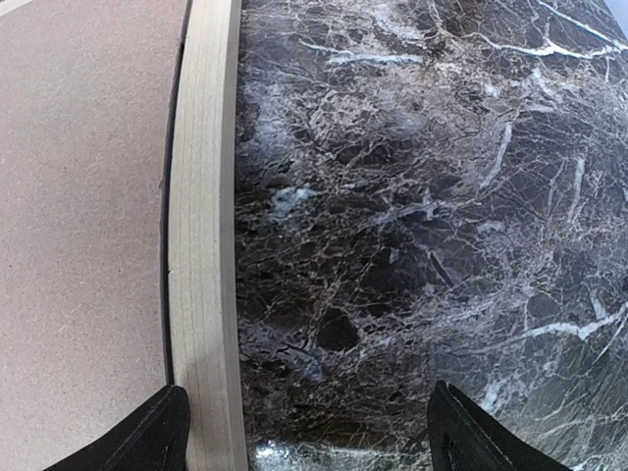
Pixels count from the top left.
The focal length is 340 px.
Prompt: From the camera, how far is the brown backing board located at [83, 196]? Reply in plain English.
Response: In camera coordinates, the brown backing board located at [83, 196] has a depth of 118 millimetres.

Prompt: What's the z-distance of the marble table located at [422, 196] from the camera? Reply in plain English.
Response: Seen from the camera, the marble table located at [422, 196] lies at a depth of 134 millimetres.

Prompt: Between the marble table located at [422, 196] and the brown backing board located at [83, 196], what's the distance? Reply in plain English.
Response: Between the marble table located at [422, 196] and the brown backing board located at [83, 196], the distance is 142 millimetres.

